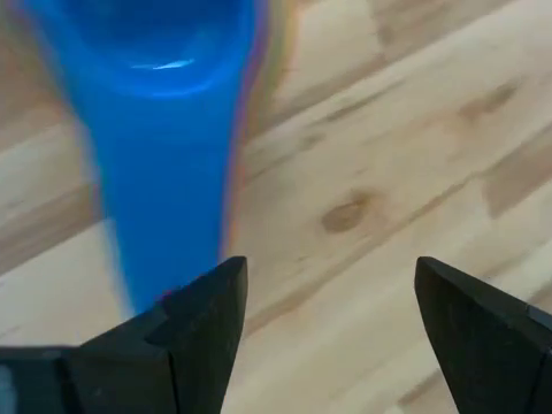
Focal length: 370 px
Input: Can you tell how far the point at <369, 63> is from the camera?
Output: Around 199 mm.
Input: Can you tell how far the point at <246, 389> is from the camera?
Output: Around 226 mm.
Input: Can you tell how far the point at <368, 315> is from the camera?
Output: Around 243 mm.
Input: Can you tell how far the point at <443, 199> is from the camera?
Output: Around 238 mm.
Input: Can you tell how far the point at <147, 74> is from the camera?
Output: Around 165 mm.
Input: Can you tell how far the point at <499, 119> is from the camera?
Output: Around 236 mm.
